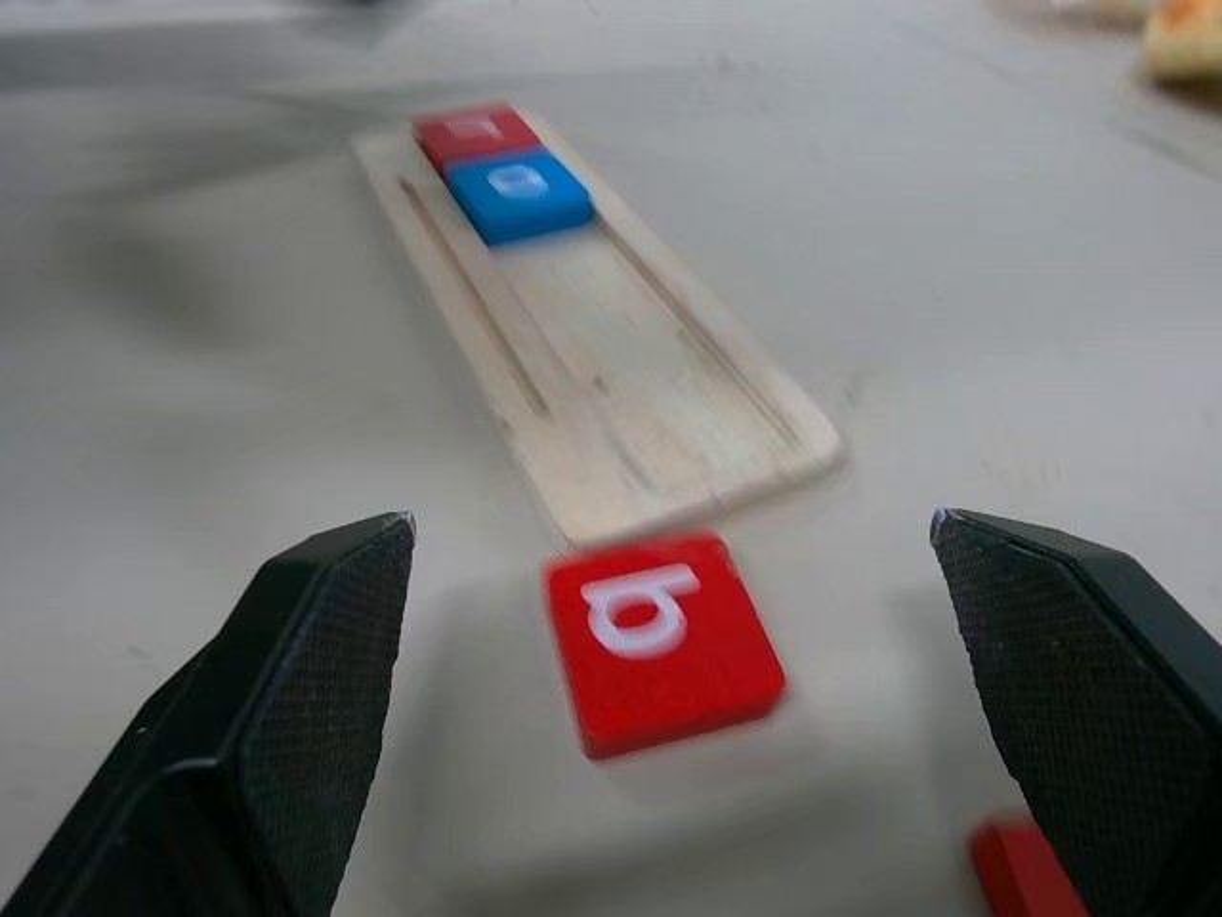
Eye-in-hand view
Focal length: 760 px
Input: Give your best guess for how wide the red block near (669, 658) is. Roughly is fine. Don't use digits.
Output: Three centimetres.
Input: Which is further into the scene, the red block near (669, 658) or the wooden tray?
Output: The wooden tray.
